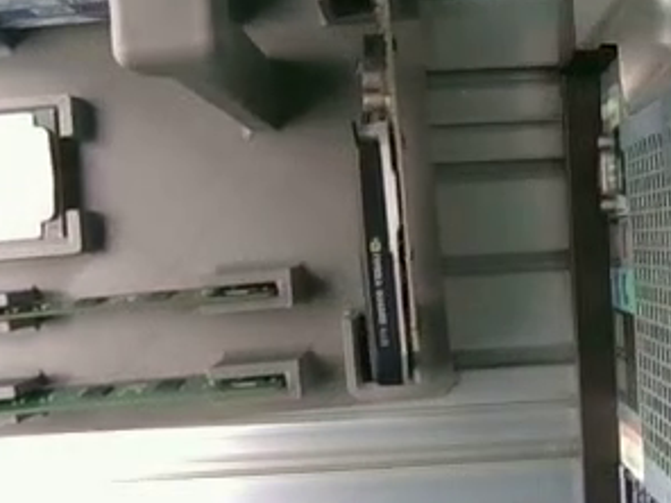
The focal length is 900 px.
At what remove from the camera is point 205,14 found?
241mm

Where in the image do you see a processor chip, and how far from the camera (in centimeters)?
(10, 173), 37.6 centimeters

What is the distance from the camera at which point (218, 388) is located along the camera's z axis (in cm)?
36.6

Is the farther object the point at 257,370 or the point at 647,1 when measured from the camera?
the point at 257,370

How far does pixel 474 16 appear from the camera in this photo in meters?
0.37

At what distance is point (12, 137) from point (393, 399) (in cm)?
18.7

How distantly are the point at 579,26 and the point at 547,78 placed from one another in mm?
62

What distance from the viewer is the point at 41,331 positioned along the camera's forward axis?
389 mm

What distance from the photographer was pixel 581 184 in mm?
354

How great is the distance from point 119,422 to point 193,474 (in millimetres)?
38

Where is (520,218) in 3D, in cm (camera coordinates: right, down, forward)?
(7.8, -1.4, 37.0)

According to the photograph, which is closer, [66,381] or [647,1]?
[647,1]

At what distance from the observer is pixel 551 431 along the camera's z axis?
368 millimetres

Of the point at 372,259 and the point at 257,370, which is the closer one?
the point at 372,259

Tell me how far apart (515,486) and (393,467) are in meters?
0.05

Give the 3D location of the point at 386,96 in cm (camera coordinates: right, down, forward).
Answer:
(1.8, -5.3, 30.1)

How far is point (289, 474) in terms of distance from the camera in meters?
0.38

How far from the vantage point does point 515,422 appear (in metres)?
0.37
